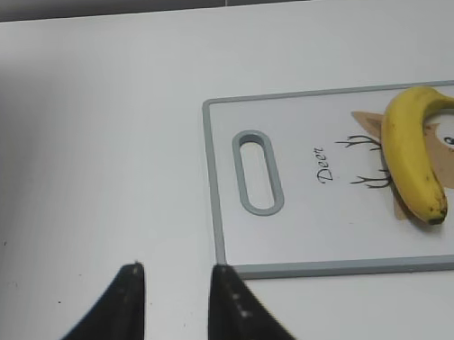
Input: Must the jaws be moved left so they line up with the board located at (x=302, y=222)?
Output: No.
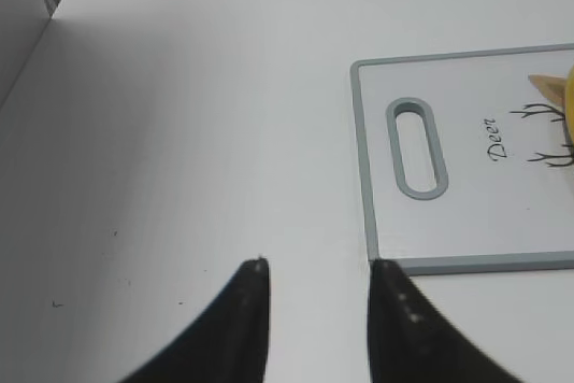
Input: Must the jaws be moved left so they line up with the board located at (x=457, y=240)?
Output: No.
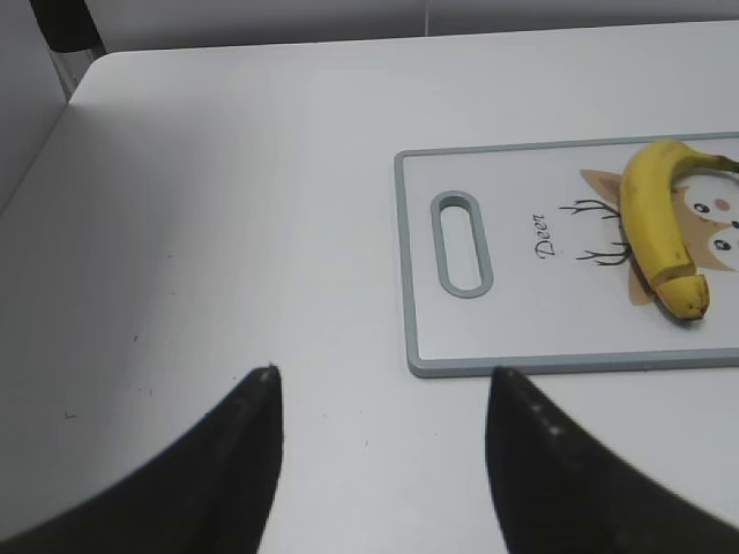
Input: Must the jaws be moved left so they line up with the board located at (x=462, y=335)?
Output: No.
